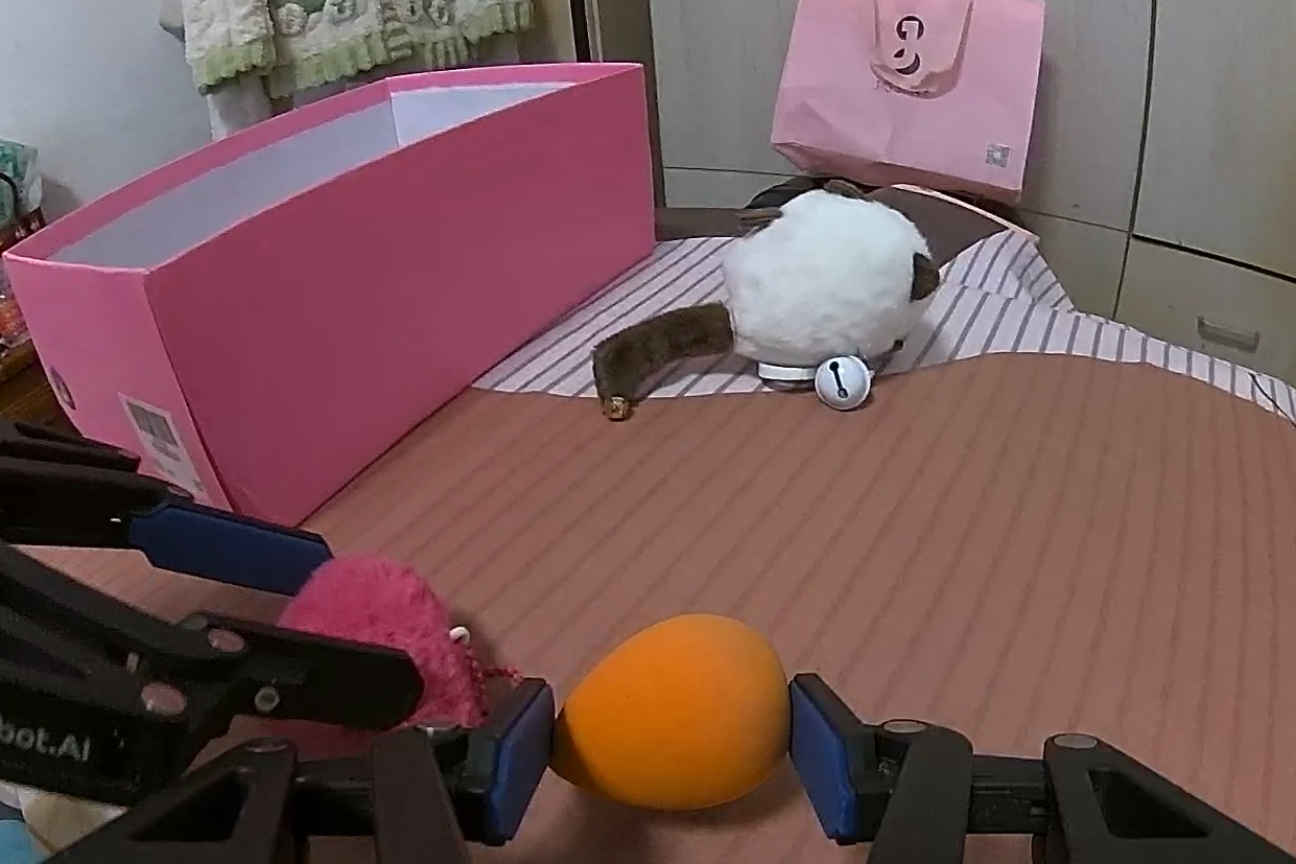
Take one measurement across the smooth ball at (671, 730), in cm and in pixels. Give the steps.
Physical size ≈ 3.6 cm
Endpoints: (671, 617), (671, 813)
Size in the image = 813 − 617 = 196 px
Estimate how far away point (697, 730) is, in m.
0.128
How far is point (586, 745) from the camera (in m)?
0.135
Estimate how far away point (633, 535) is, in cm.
24.4
